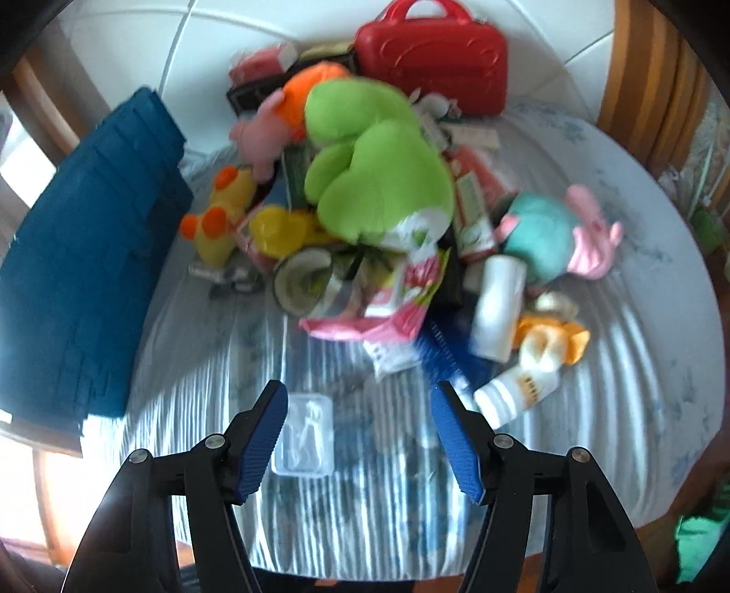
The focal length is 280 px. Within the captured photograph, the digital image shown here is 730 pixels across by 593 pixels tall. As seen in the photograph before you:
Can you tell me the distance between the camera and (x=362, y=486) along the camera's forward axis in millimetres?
250

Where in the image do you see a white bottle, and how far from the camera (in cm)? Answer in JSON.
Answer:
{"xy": [497, 306], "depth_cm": 25.1}

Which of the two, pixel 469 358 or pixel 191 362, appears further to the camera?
pixel 191 362

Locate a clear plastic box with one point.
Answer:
(304, 434)

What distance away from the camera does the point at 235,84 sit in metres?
0.389

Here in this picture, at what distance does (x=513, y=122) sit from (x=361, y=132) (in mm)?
488

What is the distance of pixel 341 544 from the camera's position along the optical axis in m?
0.222

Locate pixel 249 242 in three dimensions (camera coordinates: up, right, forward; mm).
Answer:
(91, -150, 349)

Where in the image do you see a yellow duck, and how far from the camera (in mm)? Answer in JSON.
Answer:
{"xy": [224, 215], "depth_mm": 348}

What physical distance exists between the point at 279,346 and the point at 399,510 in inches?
9.27

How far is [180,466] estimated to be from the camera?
61 millimetres

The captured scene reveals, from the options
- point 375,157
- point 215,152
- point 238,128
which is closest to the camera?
point 375,157

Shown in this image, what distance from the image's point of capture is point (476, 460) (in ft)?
0.210

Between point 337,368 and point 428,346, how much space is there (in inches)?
4.16

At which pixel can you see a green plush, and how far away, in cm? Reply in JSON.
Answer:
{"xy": [374, 164], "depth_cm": 21.2}

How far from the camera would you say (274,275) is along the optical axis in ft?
1.022

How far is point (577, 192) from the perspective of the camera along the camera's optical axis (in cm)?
27.0

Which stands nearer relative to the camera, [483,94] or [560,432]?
[560,432]

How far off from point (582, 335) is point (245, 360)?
382 mm

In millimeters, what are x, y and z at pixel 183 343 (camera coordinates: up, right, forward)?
(-50, -271, 364)

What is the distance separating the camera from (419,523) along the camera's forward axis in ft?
0.725
